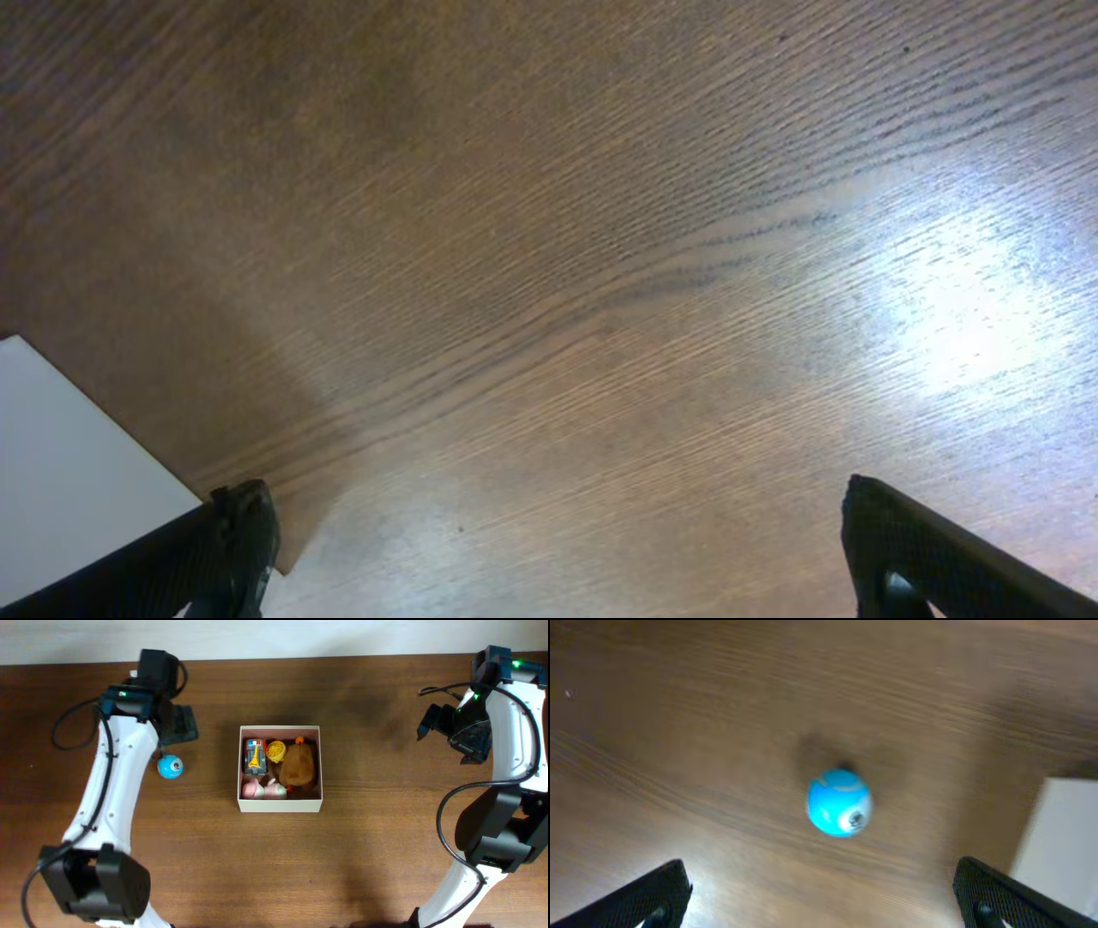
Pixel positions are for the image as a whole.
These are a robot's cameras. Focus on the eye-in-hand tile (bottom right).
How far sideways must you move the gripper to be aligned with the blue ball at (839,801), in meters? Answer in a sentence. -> The arm's lateral step to align the jaws with the blue ball at (839,801) is 0.013 m to the right.
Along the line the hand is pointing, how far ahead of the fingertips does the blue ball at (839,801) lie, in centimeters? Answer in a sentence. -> The forward distance from the fingertips along the tool axis to the blue ball at (839,801) is 13.0 cm.
